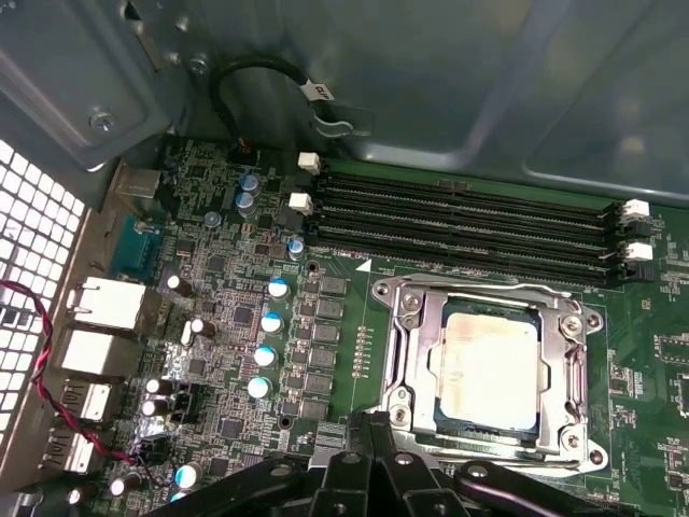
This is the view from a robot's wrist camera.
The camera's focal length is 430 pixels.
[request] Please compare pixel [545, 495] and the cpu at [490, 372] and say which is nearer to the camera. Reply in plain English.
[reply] Closer: pixel [545, 495]
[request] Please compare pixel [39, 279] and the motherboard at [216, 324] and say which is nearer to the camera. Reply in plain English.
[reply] Closer: pixel [39, 279]
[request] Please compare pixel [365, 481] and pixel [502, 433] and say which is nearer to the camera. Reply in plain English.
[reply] Closer: pixel [365, 481]
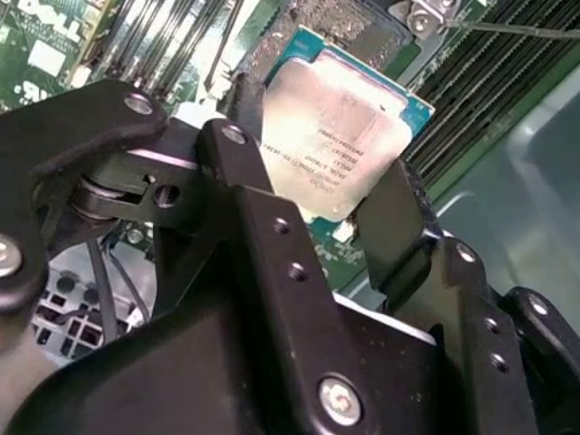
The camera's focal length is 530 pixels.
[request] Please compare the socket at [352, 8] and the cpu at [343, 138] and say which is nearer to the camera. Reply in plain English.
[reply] Closer: the cpu
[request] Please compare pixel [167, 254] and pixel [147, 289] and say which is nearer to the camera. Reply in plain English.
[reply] Closer: pixel [167, 254]
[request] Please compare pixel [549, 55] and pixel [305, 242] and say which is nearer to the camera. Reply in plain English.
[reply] Closer: pixel [305, 242]
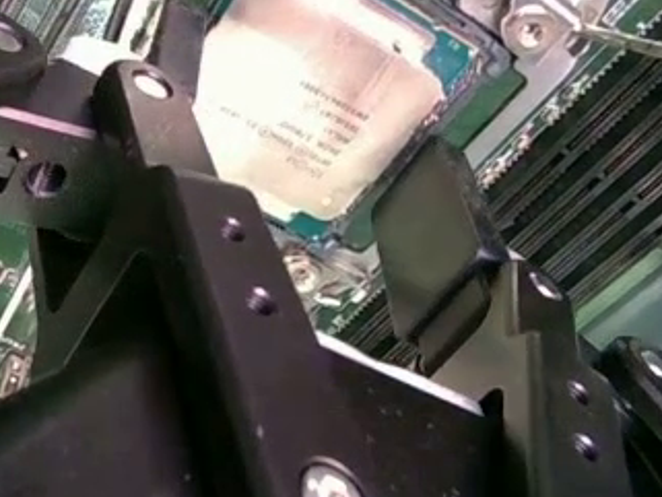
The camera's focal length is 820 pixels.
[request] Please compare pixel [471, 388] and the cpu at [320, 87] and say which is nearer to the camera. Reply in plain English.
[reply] Closer: pixel [471, 388]
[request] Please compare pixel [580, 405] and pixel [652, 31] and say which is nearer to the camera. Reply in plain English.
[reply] Closer: pixel [580, 405]
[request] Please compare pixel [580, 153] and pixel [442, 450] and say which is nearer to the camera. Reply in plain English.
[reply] Closer: pixel [442, 450]
